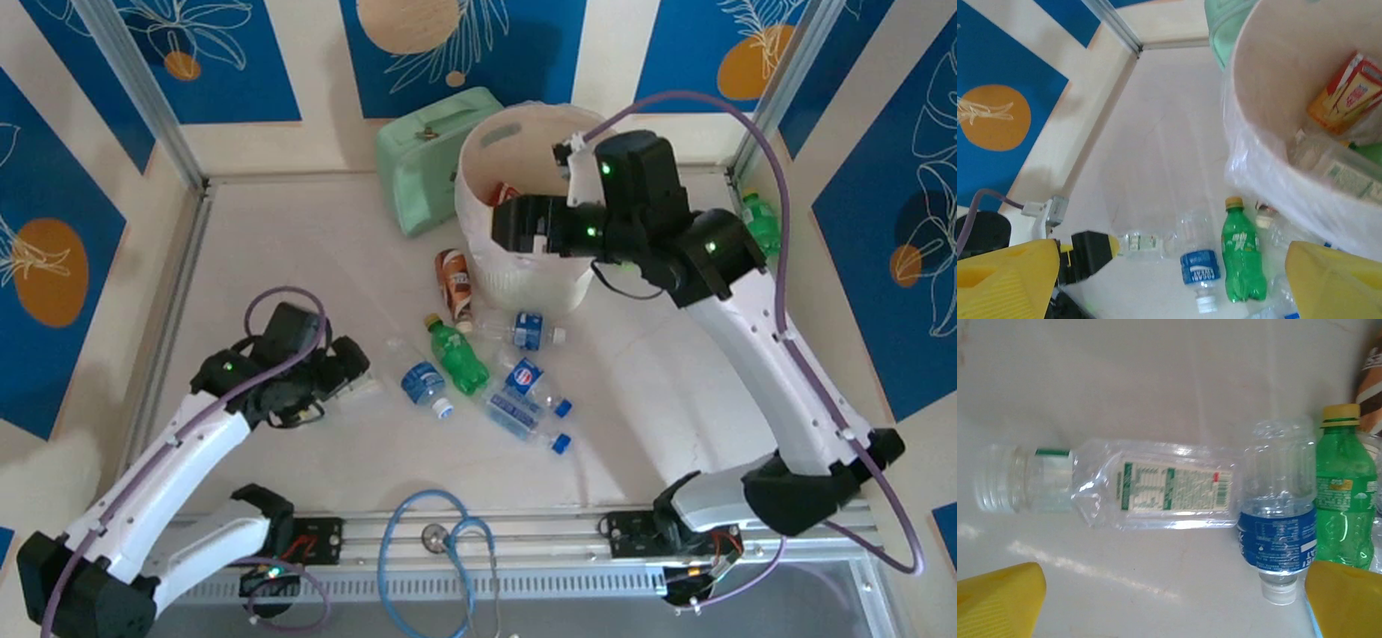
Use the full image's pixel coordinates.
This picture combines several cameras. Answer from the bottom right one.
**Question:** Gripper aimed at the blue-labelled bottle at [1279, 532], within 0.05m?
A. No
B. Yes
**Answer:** A

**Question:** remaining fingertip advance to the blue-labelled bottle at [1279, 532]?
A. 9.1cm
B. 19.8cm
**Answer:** A

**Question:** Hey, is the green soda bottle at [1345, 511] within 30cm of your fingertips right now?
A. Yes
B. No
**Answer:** A

